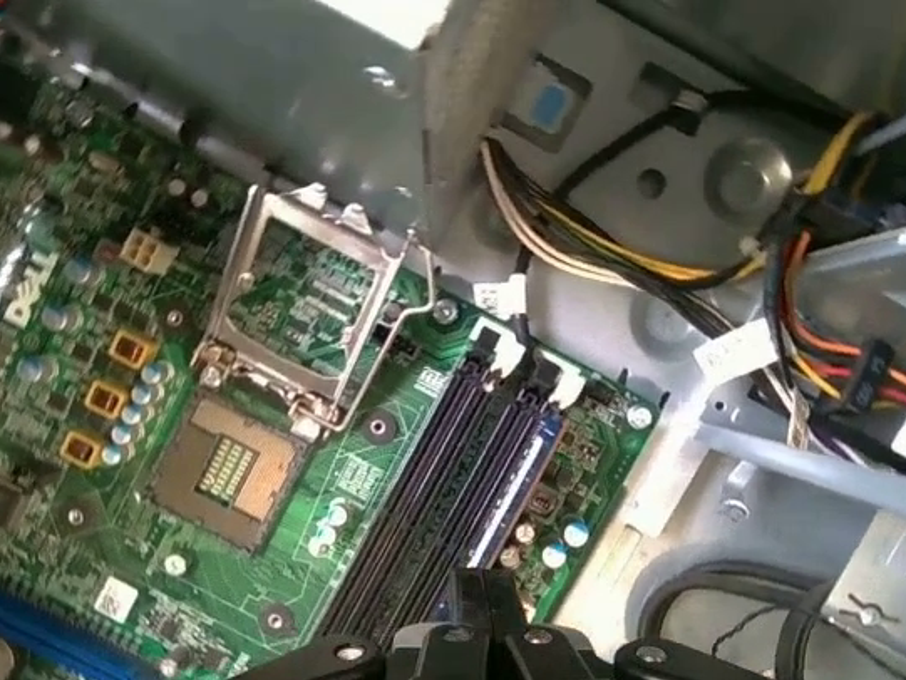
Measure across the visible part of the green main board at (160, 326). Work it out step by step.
True span ~ 15.8 cm
Opposite edges: (14, 593), (240, 183)
Span in pixels = sqrt((240 - 14)**2 + (593 - 183)**2) = 468 px
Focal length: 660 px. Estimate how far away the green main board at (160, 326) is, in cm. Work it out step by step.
Distance = focal length * true span / span in pixels = 660 * 15.8 / 468 = 22.3 cm
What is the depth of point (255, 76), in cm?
11.8
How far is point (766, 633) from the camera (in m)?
0.24
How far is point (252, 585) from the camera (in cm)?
22.3
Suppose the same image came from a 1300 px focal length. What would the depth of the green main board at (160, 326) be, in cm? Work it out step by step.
Distance = focal length * true span / span in pixels = 1300 * 15.8 / 468 = 43.9 cm
